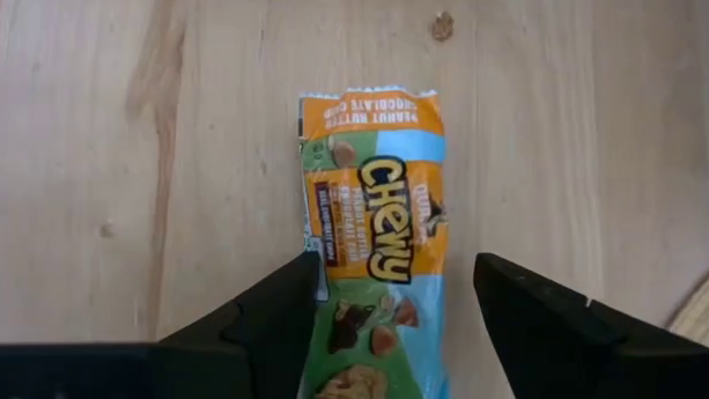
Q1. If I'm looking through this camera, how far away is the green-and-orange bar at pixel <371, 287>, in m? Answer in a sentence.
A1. The depth of the green-and-orange bar at pixel <371, 287> is 0.088 m.

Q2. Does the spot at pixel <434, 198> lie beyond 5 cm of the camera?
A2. Yes.

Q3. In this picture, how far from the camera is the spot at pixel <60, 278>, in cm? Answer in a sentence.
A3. The range from the camera to the spot at pixel <60, 278> is 9.8 cm.

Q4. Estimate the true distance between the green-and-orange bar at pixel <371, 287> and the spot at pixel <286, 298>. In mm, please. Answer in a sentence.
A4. Between the green-and-orange bar at pixel <371, 287> and the spot at pixel <286, 298>, the distance is 22 mm.

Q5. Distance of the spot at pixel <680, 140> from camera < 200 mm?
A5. Yes.

